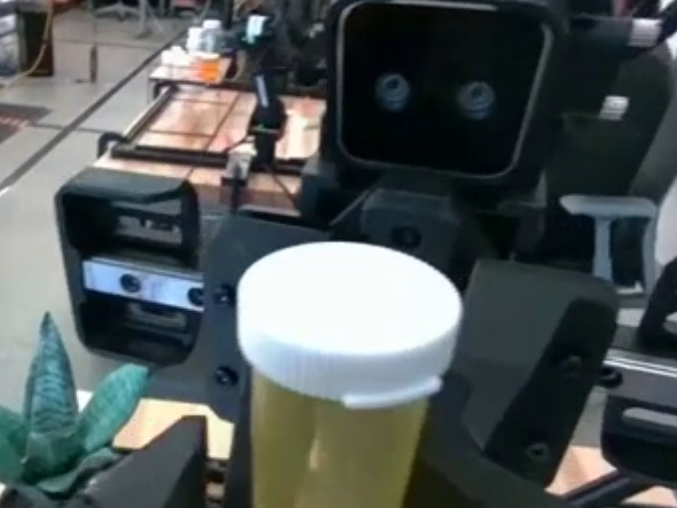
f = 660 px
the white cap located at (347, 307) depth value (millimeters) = 80
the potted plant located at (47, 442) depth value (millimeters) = 500
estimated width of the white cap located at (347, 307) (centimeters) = 2.6
